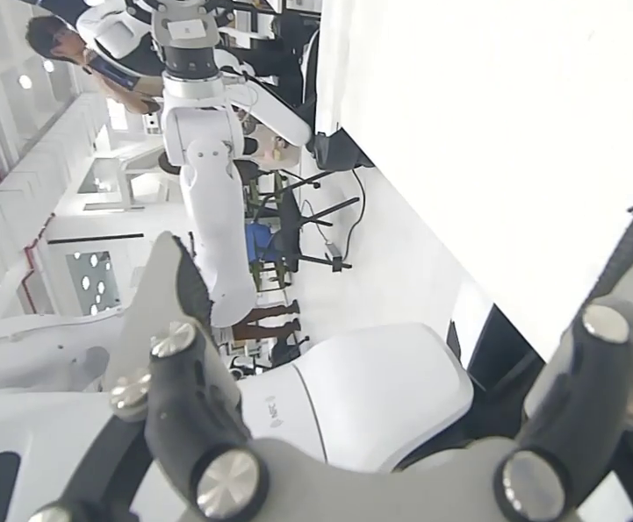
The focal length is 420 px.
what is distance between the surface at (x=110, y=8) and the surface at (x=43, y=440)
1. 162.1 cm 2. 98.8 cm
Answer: 1
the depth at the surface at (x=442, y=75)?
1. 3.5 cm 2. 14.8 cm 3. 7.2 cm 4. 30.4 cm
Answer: 4
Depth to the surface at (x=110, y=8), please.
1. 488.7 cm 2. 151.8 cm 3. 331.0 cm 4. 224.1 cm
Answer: 2
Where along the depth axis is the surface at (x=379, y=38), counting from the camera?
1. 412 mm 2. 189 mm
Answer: 1
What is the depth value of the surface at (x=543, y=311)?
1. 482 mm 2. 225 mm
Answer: 2
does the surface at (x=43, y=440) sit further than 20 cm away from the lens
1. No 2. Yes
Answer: 2
